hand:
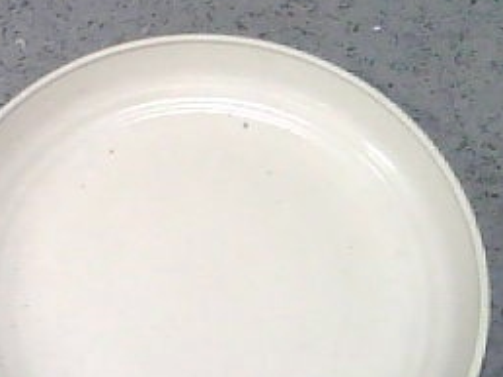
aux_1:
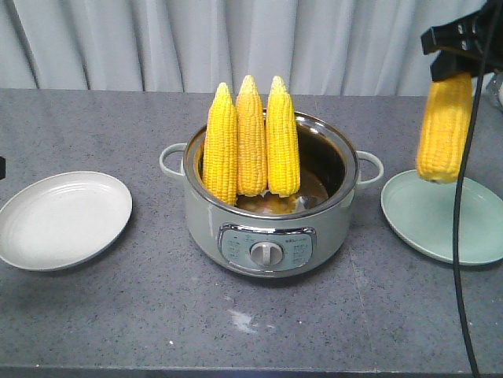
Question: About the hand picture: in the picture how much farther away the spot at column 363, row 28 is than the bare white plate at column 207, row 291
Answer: 7.6 centimeters

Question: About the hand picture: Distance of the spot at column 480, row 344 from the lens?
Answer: 32.3 centimeters

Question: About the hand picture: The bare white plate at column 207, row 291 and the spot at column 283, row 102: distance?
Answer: 8.3 centimeters

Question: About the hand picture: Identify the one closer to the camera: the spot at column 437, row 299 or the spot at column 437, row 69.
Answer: The spot at column 437, row 299

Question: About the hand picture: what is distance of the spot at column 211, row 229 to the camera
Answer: 35.7 centimeters

